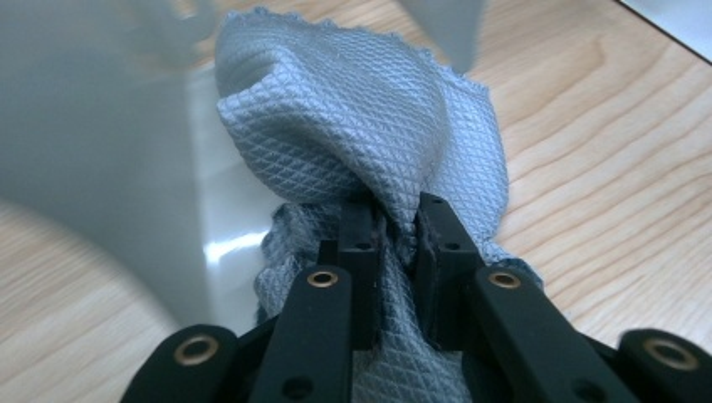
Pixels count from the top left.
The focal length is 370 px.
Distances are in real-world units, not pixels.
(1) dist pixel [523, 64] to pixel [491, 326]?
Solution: 13.5cm
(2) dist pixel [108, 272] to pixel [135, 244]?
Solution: 1.2cm
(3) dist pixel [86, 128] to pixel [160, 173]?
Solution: 4.3cm
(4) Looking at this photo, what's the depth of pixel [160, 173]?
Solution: 13.7cm
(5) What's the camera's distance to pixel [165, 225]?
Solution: 12.7cm
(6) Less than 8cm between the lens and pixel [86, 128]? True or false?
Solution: false
